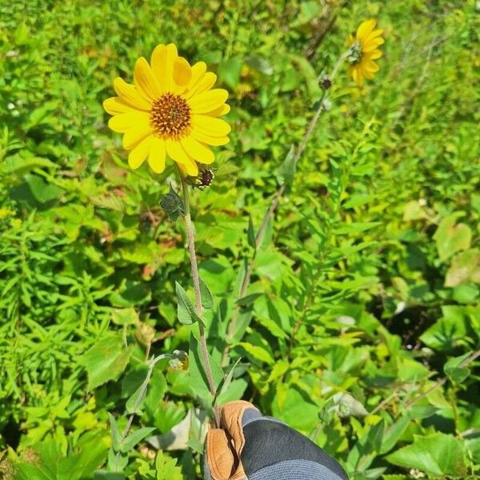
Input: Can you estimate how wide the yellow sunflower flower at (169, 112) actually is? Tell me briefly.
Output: Maybe 7.3 cm.
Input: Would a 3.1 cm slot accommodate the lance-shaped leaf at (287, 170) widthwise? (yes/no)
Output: yes
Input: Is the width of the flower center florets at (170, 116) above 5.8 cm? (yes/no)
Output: no
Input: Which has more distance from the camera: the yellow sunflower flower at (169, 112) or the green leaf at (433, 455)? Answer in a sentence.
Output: The green leaf is the farther one.
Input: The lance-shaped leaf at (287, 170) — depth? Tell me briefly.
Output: About 57.1 cm from the camera.
